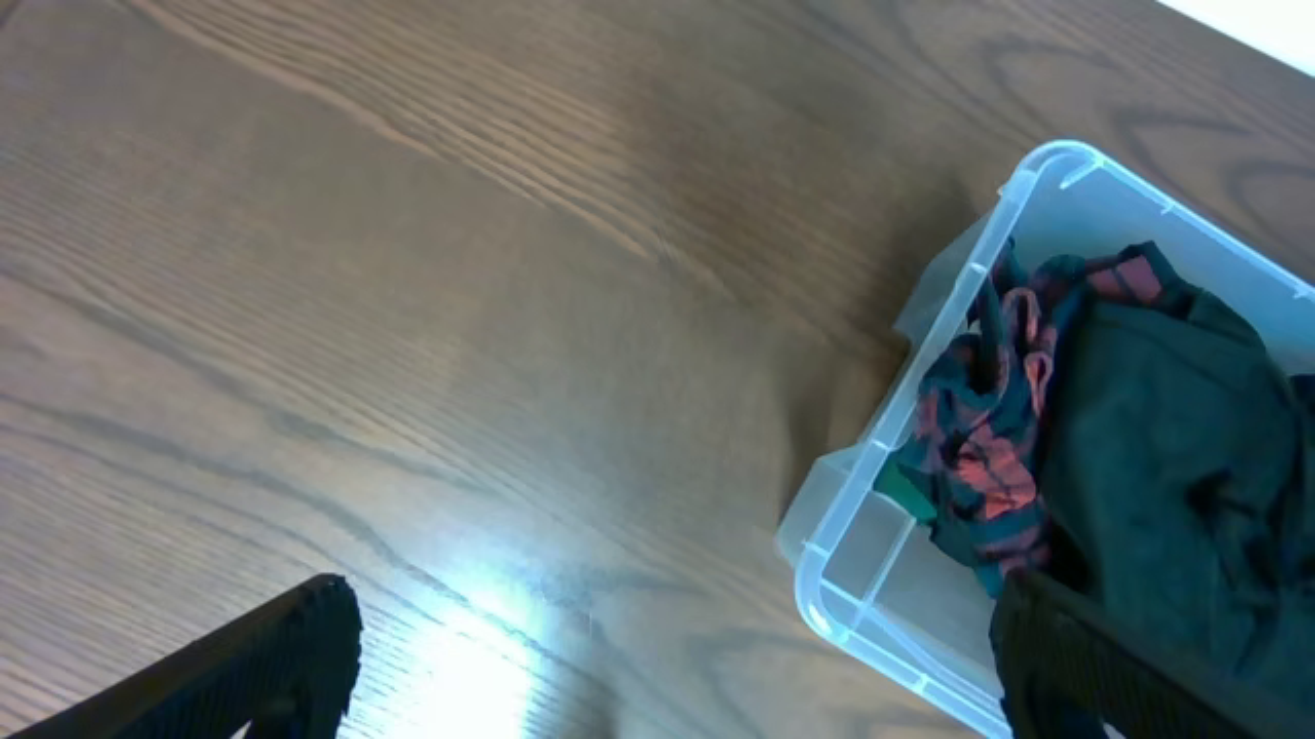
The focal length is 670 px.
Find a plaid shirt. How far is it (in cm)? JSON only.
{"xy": [966, 458], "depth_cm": 32.8}
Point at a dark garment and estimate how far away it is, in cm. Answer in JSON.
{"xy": [1176, 475], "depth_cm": 30.3}
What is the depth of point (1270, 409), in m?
0.309
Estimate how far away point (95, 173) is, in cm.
43.0
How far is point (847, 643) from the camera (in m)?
0.304
